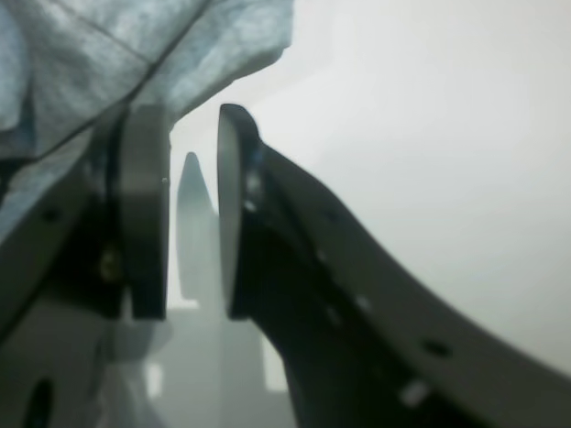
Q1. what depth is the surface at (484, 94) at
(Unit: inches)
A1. ~6.7 in

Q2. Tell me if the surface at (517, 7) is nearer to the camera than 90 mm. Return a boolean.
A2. False

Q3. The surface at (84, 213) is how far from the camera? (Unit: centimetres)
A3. ~7.9 cm

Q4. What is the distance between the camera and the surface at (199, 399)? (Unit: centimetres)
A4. ~16.8 cm

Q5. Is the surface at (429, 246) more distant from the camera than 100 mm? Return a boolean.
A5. True

